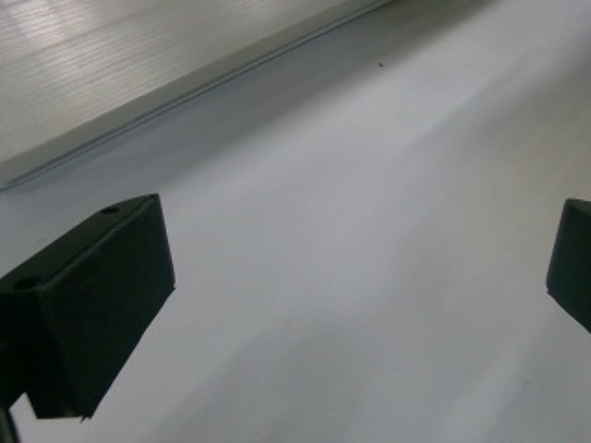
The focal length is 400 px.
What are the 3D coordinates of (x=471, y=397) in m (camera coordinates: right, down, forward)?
(0.057, 0.057, 0.123)

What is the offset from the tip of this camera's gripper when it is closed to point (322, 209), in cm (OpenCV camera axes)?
(-0.9, -0.7, 5.9)

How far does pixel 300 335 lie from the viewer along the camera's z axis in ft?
0.455

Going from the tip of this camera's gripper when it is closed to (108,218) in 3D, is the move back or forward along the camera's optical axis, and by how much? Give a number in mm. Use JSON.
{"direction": "back", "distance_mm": 27}

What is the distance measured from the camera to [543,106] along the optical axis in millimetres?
204

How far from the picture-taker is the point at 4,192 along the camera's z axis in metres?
0.180

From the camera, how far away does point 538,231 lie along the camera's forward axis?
158 mm

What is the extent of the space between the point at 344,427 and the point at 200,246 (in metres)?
0.084

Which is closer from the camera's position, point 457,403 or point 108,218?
point 108,218

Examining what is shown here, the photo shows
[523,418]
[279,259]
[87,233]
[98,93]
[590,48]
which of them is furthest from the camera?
[590,48]

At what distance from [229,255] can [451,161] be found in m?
0.110

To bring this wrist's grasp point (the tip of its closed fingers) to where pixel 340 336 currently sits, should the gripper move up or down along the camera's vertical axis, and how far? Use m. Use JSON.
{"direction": "down", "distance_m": 0.038}

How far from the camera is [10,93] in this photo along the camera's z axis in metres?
0.195

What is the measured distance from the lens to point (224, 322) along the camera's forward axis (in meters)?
0.143

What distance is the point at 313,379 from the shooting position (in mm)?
130

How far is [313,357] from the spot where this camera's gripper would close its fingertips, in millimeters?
51

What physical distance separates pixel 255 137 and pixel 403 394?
130 mm

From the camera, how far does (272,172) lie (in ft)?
0.598

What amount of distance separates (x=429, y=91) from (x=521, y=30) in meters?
0.098

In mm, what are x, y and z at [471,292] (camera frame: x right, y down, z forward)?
(66, 27, 144)

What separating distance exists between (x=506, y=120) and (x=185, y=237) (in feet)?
0.548

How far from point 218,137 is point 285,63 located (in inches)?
2.63

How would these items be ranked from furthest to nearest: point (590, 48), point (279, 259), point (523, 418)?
point (590, 48)
point (279, 259)
point (523, 418)

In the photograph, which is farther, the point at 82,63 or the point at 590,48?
the point at 590,48

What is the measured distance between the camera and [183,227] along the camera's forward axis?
166 millimetres

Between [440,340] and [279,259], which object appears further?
[279,259]

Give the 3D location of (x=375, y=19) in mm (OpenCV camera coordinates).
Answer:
(52, -131, 255)
